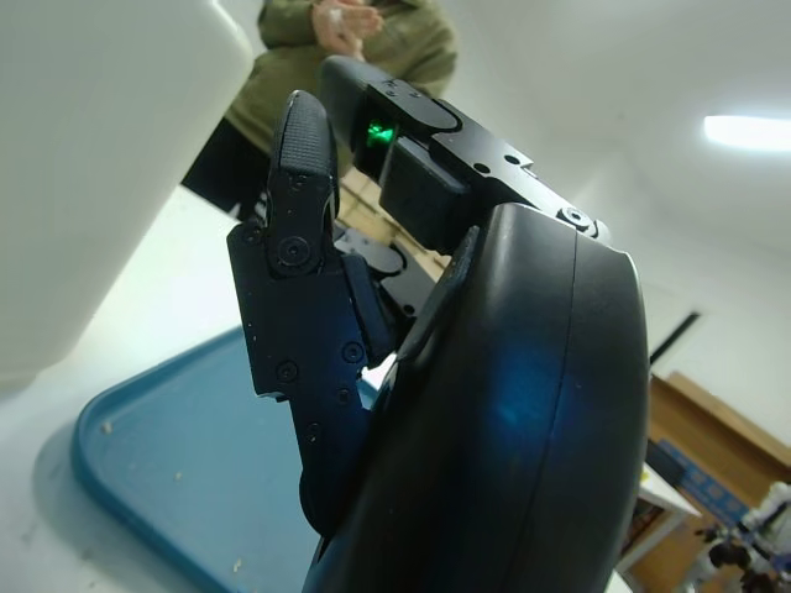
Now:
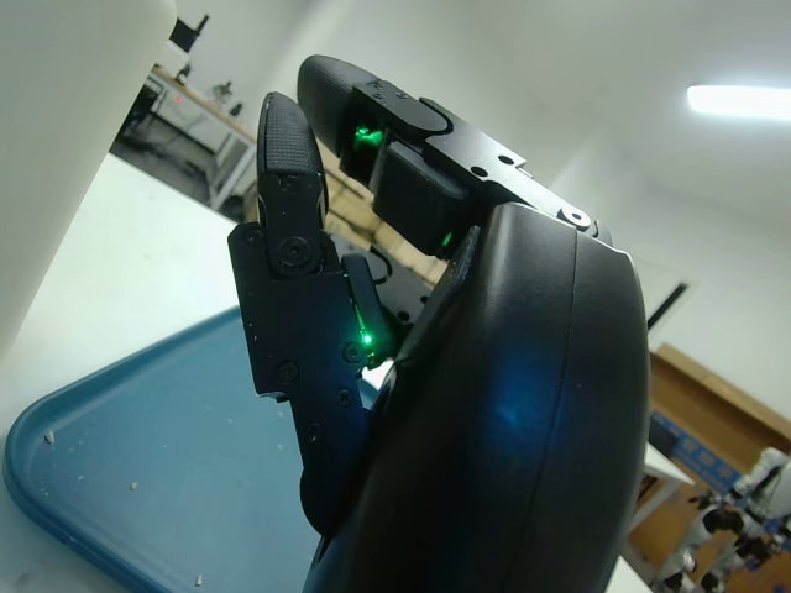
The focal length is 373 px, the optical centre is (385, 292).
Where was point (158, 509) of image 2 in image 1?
[199, 499]
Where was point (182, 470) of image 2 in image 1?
[218, 464]
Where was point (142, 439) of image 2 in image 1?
[184, 434]
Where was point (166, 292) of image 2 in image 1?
[200, 299]
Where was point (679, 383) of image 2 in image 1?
[688, 412]
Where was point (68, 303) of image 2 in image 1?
[117, 306]
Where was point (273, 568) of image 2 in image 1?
[298, 561]
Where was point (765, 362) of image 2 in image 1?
[777, 395]
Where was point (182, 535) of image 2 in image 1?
[220, 524]
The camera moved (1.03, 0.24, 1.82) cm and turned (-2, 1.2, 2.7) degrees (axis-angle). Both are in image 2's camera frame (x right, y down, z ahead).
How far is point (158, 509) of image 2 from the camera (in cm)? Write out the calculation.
In image 1: (199, 499)
Lens distortion: small
Without the rotation = (199, 499) rotated by (2, -1.2, -2.7) degrees = (202, 493)
Parallax in x = 202 − 158 = 44 px
Pixels from centre = 202 − 385 = -183 px
Depth = (focal length × move right − pixels from centre × move ahead) / parallax = (373 × 1.03 − (-183) × 1.82) / 44 = (384.19 − (-333.06)) / 44 = 717.25 / 44 = 16.3 cm
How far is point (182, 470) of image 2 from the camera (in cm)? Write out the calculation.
In image 1: (218, 464)
Lens distortion: small
Without the rotation = (218, 464) rotated by (2, -1.2, -2.7) degrees = (219, 458)
Parallax in x = 219 − 182 = 37 px
Pixels from centre = 219 − 385 = -166 px
Depth = (focal length × move right − pixels from centre × move ahead) / parallax = (373 × 1.03 − (-166) × 1.82) / 37 = (384.19 − (-302.12)) / 37 = 686.31 / 37 = 18.5 cm
